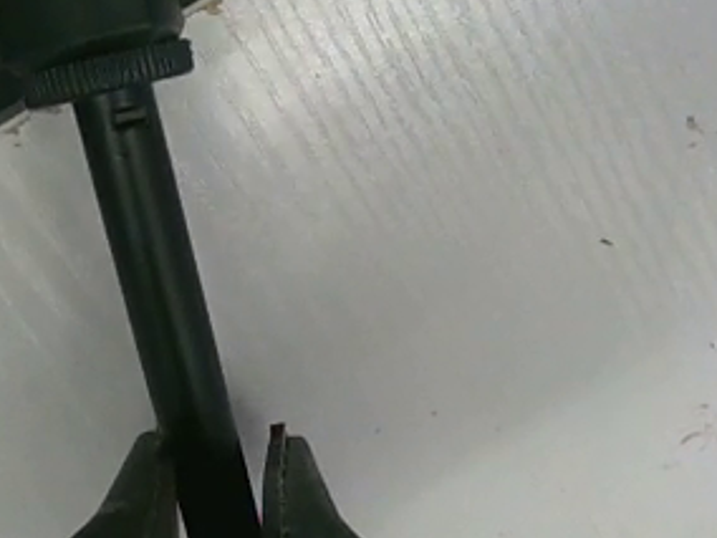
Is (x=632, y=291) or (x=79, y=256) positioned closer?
(x=79, y=256)

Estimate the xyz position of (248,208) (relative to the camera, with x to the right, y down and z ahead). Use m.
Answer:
(-0.016, -0.009, 0.146)

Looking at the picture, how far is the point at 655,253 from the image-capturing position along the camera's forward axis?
165 mm

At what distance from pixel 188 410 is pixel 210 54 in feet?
0.165

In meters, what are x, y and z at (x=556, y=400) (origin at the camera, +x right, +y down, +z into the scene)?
(0.033, 0.022, 0.169)

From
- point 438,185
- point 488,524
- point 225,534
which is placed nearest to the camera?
point 225,534

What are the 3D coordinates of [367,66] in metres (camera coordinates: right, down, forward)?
(0.001, -0.029, 0.144)

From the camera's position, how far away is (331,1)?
140 millimetres

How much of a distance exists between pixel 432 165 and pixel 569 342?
0.039m

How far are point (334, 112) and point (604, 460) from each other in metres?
0.079

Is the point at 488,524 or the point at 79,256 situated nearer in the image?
the point at 79,256

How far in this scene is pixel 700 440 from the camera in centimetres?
17.9

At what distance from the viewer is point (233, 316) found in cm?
15.0

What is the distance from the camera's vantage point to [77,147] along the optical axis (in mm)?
137

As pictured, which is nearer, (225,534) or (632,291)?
(225,534)

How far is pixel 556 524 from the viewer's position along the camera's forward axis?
0.177 m

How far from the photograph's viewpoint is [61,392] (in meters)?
0.147

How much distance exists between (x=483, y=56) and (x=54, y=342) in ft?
0.249

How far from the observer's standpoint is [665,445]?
7.00 inches

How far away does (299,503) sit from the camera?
0.109 m

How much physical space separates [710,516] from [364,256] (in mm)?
86

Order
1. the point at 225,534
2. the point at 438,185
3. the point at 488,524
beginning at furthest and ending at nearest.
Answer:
the point at 488,524 > the point at 438,185 > the point at 225,534

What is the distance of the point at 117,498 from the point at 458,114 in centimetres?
7.6
